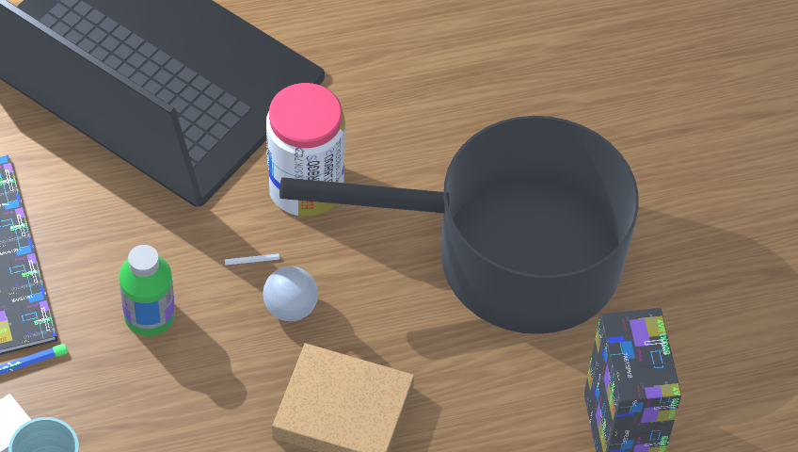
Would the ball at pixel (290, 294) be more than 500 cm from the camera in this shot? nope
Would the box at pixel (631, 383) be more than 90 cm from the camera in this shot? yep
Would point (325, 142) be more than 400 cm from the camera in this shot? nope
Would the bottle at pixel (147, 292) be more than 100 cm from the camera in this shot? yep
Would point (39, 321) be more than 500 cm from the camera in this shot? nope
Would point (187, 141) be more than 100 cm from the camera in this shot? yep
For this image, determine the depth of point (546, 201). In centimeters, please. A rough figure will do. 246 cm
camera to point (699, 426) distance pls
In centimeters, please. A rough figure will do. 232 cm
